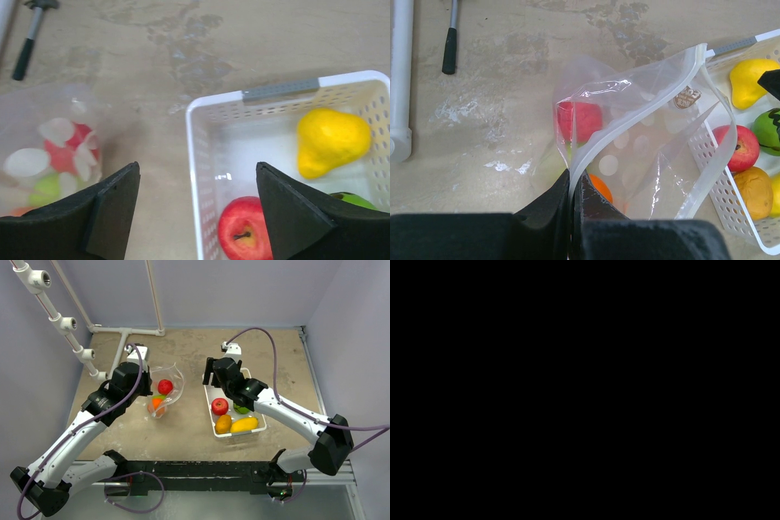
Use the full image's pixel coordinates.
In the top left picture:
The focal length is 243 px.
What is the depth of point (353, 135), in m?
0.243
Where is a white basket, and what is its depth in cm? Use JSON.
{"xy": [205, 101], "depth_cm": 26.8}
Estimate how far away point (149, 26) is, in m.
0.404
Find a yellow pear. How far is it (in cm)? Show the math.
Pixel: (331, 140)
Opposite edges: (334, 109), (334, 168)
Size in pixels = 168 - 109 = 59 px
Actual size ≈ 6.6 cm
Depth = focal length × actual size / size in pixels = 243 × 6.6 / 59 = 27.2 cm
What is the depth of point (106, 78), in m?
0.403
